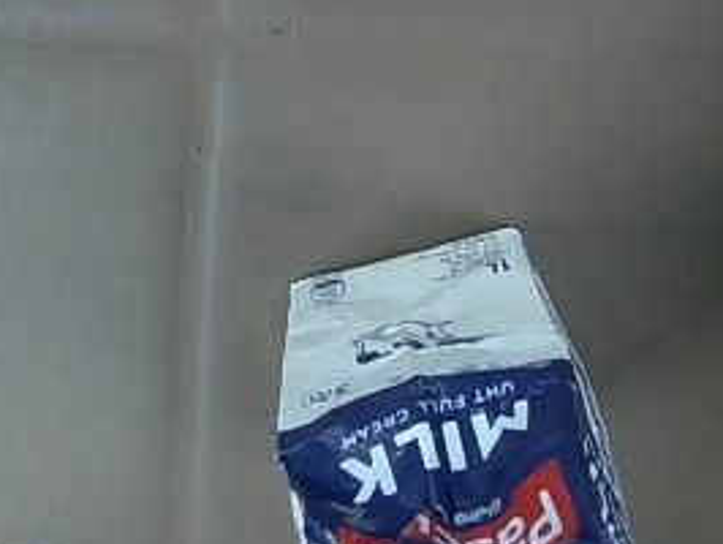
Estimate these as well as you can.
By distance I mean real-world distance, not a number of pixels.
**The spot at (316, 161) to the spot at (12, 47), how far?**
0.100 metres.

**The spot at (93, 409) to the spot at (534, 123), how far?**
0.170 metres.

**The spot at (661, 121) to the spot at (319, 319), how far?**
0.125 metres.

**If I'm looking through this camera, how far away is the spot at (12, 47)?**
0.380 metres.

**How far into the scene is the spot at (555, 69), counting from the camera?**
0.387 metres.

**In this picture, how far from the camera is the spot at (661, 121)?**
0.393 metres.

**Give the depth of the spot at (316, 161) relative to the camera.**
0.394 metres.

